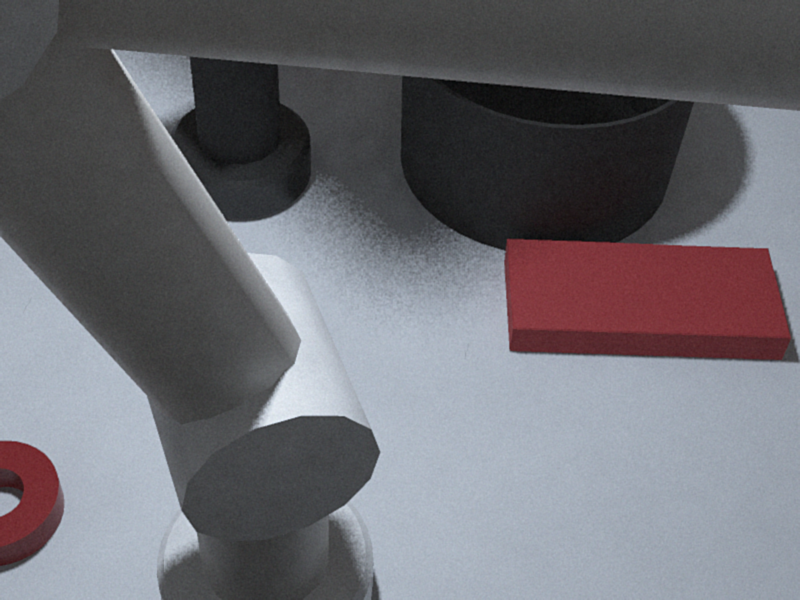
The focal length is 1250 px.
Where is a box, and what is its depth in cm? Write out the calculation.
Location: (643, 300)
Edge pixels: (506, 295), (782, 304)
Size in the image = √((782 - 506)² + (304 - 295)²) = 276 px
Real size ≈ 17.4 cm
Depth = focal length · real size / size in the image = 1250 · 17.4 / 276 = 78.8 cm
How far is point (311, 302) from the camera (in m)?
0.55
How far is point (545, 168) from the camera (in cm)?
77.7
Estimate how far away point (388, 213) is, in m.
0.86
